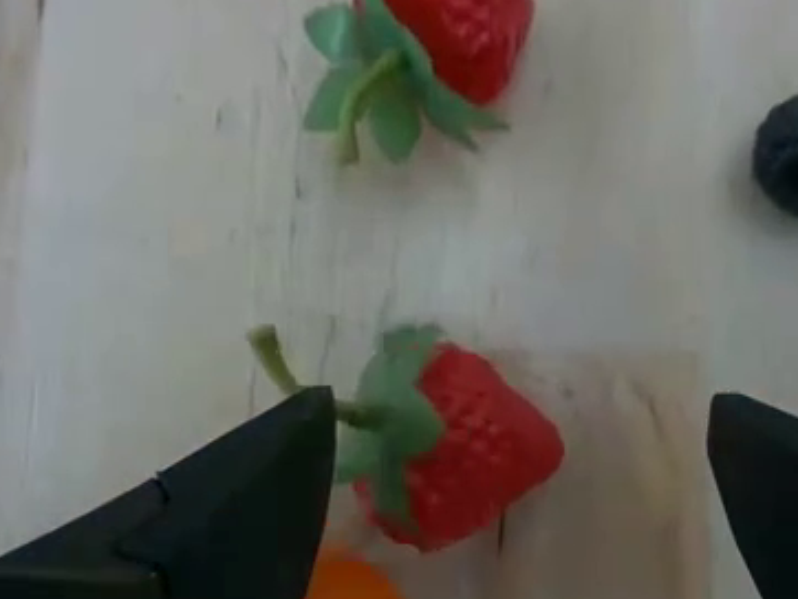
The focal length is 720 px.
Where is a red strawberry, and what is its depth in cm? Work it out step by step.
Location: (450, 452)
Endpoints: (362, 375), (502, 510)
Apparent size = √((502 - 362)² + (510 - 375)²) = 194 px
True size ≈ 3.0 cm
Depth = focal length · true size / apparent size = 720 · 3.0 / 194 = 11.1 cm
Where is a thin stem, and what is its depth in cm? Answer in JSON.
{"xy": [389, 64], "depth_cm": 11.6}
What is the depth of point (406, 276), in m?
0.135
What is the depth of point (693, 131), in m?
0.142
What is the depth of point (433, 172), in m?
0.139
